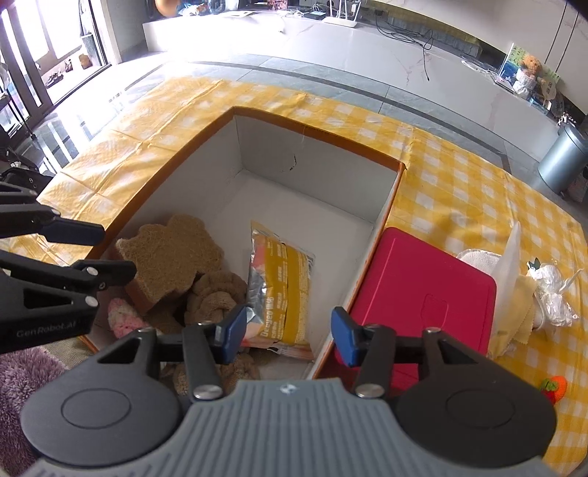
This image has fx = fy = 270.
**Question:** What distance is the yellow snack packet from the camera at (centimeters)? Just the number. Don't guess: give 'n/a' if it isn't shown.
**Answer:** 25.1

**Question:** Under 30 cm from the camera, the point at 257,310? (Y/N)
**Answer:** Y

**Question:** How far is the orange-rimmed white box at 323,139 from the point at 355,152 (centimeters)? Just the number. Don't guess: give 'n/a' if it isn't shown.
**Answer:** 3.7

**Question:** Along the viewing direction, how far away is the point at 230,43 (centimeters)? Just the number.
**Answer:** 150.1

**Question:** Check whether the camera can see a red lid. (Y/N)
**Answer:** Y

